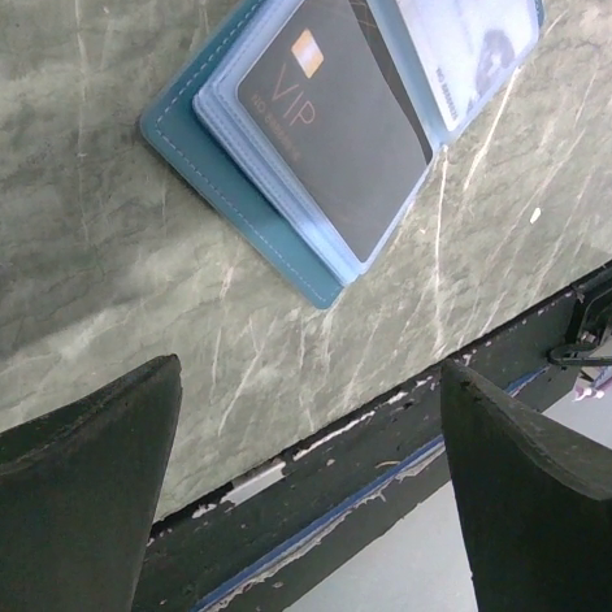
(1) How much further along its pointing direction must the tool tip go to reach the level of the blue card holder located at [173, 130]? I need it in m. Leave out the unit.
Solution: 0.044
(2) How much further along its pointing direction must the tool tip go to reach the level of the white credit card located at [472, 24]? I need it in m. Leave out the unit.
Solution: 0.120
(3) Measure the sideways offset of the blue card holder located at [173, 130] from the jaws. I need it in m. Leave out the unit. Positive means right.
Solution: -0.035
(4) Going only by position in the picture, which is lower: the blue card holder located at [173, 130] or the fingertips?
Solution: The fingertips
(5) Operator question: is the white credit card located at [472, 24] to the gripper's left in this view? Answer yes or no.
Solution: No
